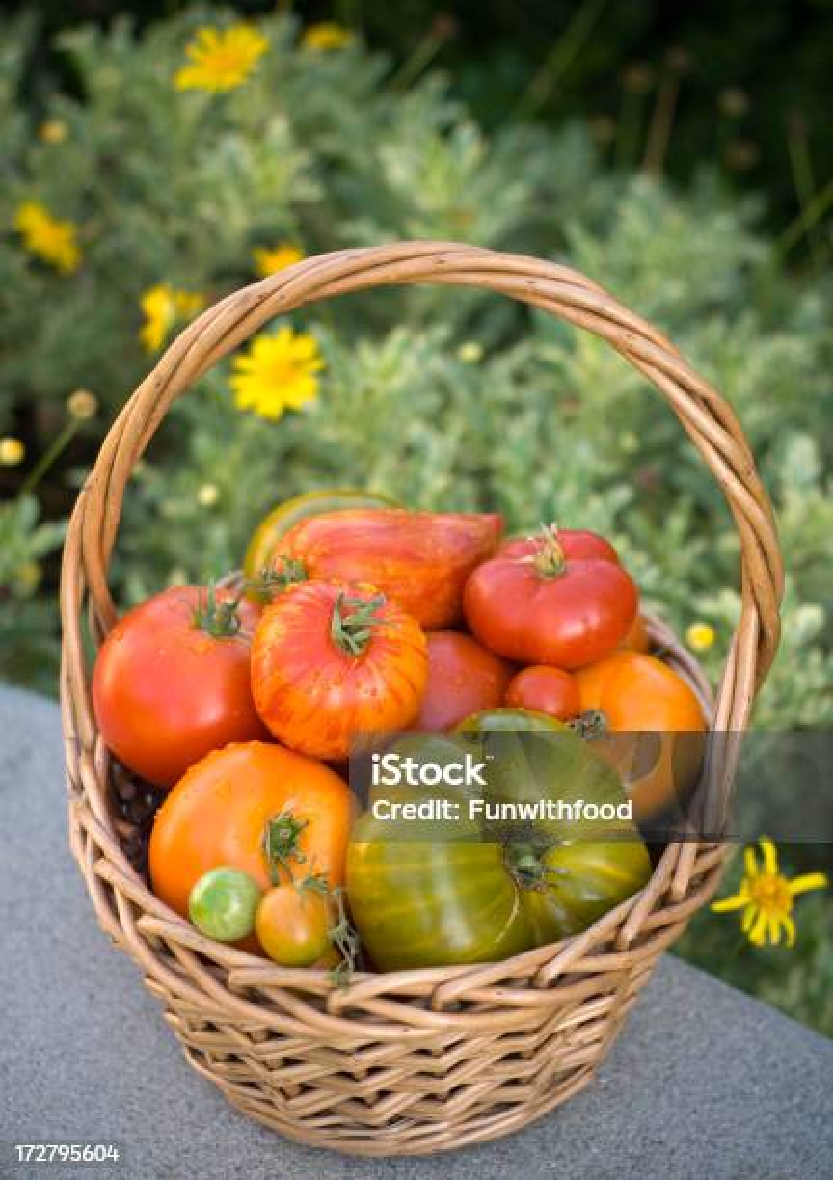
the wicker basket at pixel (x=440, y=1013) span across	9.6 inches
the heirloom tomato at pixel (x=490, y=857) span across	4.3 inches
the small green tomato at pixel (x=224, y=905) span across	1.0 inches
